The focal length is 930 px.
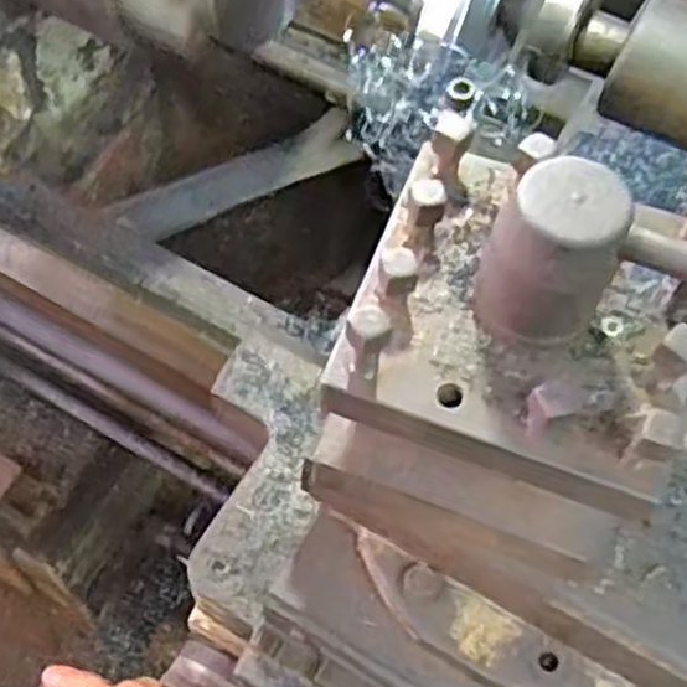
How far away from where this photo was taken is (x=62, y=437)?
3.606 feet

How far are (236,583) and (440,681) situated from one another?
14.3 cm

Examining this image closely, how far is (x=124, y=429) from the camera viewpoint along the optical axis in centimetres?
92.3

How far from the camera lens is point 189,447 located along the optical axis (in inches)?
34.28

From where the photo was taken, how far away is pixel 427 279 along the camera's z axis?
40.9cm

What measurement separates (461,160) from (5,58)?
44.0 cm

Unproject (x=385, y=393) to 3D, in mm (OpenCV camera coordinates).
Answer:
(16, 21, 380)

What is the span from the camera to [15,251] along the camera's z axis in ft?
2.406

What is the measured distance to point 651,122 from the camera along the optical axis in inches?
21.08

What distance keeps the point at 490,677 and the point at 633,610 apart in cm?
8.5

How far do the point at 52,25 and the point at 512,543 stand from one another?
557 mm

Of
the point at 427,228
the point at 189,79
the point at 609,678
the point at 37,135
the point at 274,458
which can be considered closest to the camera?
the point at 427,228

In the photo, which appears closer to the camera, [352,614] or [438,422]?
[438,422]

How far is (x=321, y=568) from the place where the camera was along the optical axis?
52.3 centimetres

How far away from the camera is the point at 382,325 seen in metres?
0.353

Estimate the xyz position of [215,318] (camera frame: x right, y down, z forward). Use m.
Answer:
(-0.102, -0.019, 0.732)

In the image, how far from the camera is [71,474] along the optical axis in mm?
1093

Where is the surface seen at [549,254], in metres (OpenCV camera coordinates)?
(0.073, -0.031, 0.345)

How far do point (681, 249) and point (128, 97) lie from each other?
2.182 feet

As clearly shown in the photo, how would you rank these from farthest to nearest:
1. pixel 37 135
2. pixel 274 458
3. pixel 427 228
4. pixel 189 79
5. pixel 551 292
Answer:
1. pixel 189 79
2. pixel 37 135
3. pixel 274 458
4. pixel 427 228
5. pixel 551 292

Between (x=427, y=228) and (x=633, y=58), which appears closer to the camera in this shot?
(x=427, y=228)

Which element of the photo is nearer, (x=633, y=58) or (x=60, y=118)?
(x=633, y=58)

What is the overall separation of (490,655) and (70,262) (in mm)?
446
